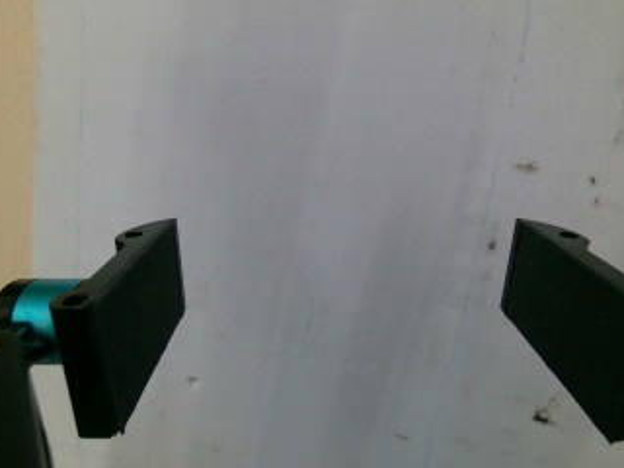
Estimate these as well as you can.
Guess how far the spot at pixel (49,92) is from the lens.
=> 19.2 cm
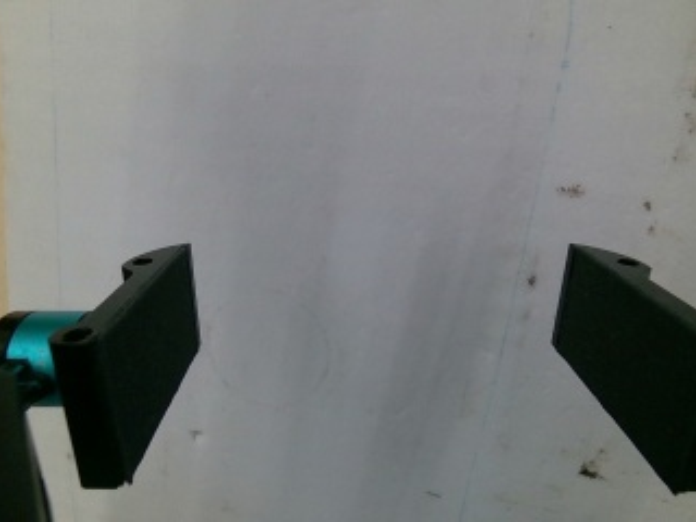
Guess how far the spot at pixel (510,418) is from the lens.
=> 17.4 cm
